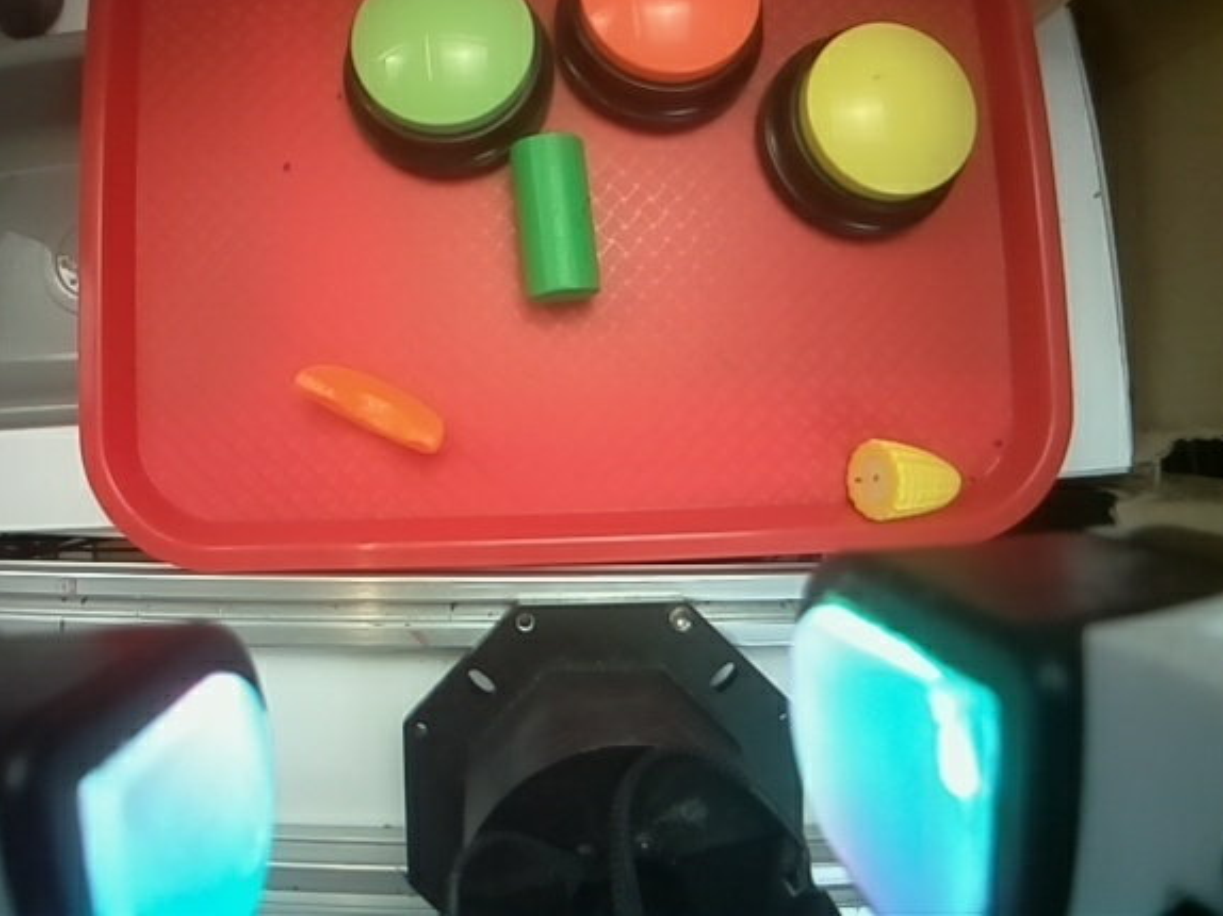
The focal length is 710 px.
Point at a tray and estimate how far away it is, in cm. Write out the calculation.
Location: (190, 320)
Endpoints: (82, 232), (1057, 232)
Size in pixels = 1057 - 82 = 975 px
Physical size ≈ 40.7 cm
Depth = focal length * physical size / size in pixels = 710 * 40.7 / 975 = 29.6 cm
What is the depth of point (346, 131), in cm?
29.3
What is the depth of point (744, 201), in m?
0.295
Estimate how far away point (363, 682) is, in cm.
29.2
